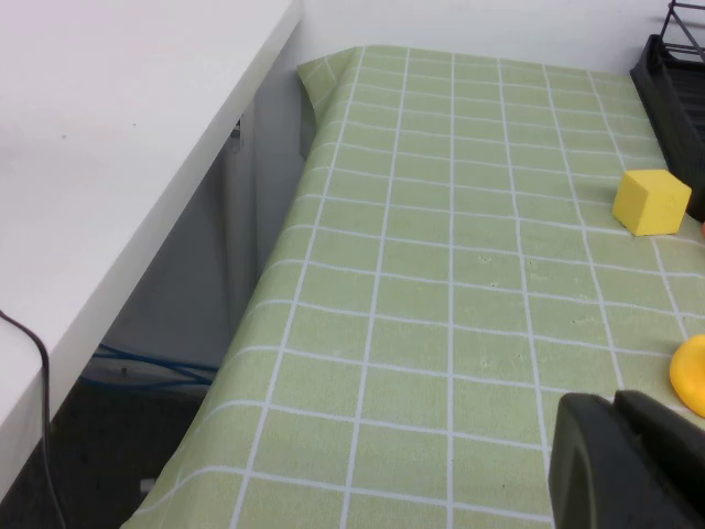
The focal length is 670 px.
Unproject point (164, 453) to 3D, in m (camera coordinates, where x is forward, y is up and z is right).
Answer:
(1.046, -0.272, -0.286)

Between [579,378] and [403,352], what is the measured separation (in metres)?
0.098

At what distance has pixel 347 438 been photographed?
326mm

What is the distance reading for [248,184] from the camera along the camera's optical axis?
2.592 feet

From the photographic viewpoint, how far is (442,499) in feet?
1.005

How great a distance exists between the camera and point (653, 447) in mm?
93

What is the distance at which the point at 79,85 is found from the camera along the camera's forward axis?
53.7 cm

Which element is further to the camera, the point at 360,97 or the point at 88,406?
the point at 88,406

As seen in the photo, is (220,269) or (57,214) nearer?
(57,214)

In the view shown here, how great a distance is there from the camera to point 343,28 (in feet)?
2.332

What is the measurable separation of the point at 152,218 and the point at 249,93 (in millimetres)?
212

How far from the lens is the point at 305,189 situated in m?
0.490

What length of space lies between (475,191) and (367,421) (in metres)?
0.239

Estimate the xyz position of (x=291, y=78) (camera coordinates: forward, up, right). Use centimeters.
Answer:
(74.6, 22.3, -6.3)

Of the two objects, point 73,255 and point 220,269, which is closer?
point 73,255

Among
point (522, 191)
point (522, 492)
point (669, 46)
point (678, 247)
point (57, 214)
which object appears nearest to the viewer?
point (522, 492)

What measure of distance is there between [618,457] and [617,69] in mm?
705

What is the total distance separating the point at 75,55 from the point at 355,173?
269 millimetres

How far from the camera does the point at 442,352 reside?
0.376 meters

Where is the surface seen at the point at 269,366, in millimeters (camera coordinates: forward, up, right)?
(354, -47, -42)

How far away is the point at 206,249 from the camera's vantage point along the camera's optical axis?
853 millimetres

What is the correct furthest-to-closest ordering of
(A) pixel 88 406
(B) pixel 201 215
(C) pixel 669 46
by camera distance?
(A) pixel 88 406 → (B) pixel 201 215 → (C) pixel 669 46

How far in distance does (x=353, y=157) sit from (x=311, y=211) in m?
0.084
